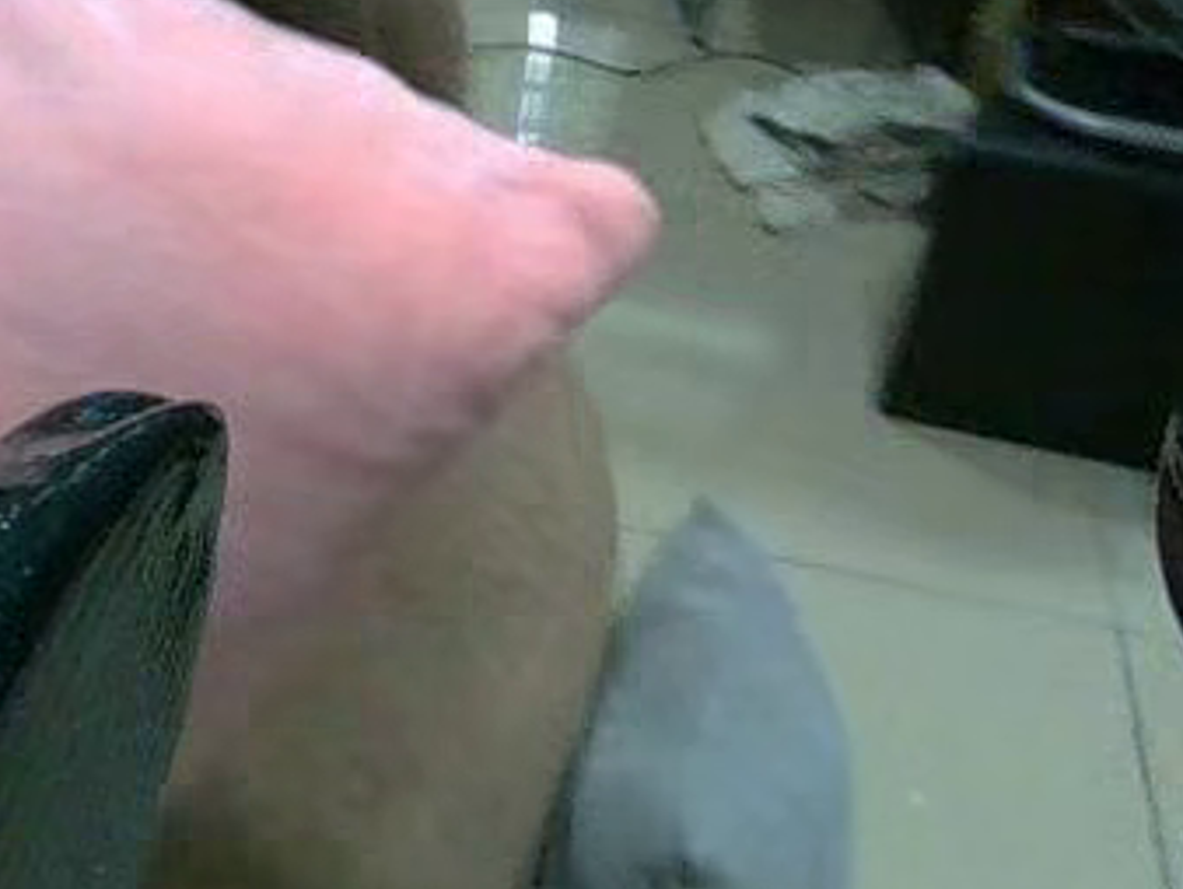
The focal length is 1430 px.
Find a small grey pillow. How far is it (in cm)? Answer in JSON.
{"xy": [698, 862], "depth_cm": 55.4}
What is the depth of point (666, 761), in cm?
61.4
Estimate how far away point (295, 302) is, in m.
0.231
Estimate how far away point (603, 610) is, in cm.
69.9
